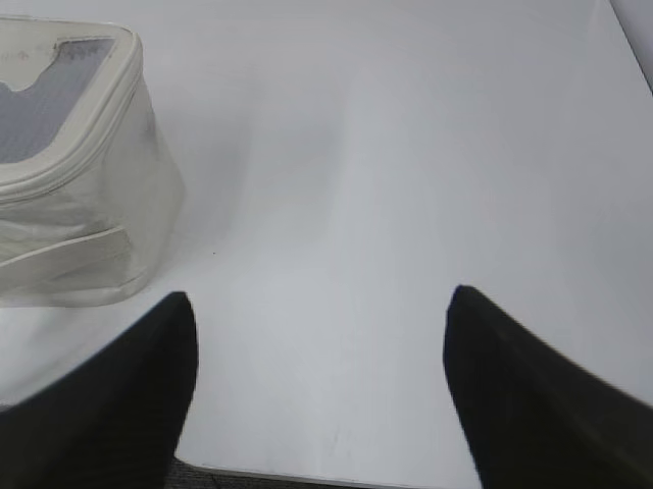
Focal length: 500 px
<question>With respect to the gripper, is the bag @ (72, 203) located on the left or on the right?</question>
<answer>left</answer>
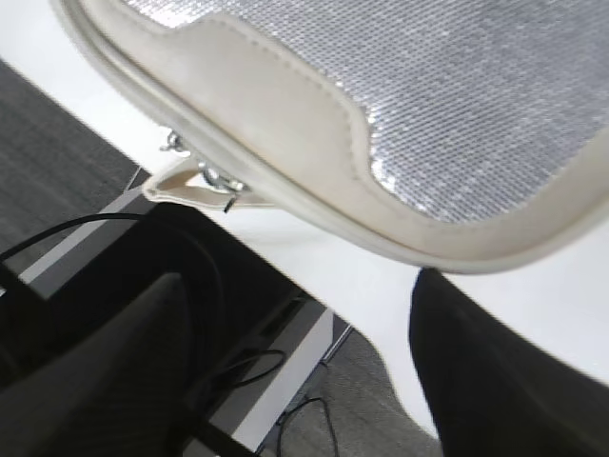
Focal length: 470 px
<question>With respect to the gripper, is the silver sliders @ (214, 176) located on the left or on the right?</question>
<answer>left</answer>
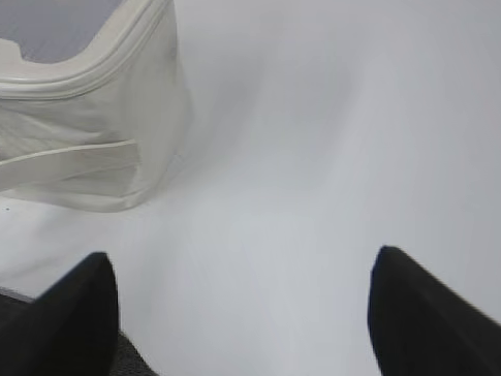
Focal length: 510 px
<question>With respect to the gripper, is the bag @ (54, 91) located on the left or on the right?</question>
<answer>left</answer>
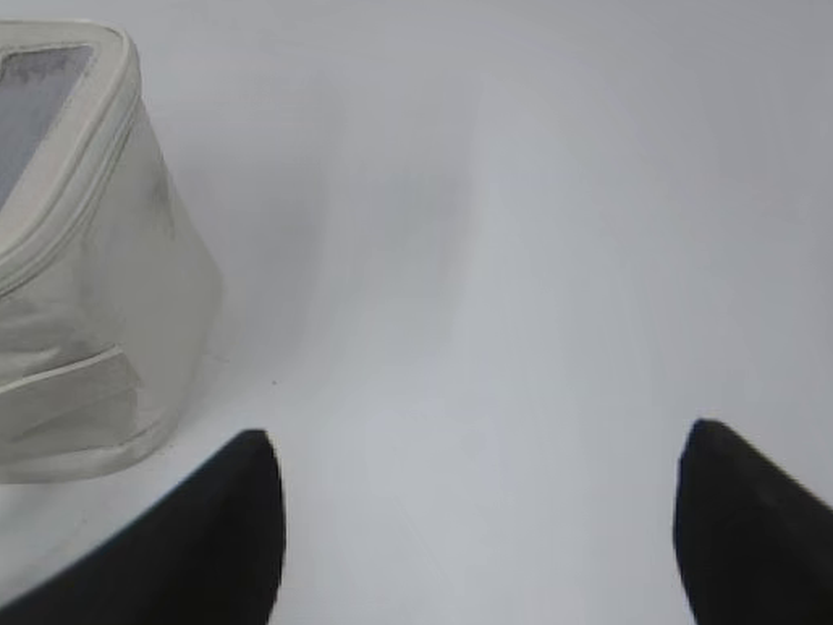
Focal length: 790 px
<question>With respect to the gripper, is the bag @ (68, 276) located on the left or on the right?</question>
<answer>left</answer>
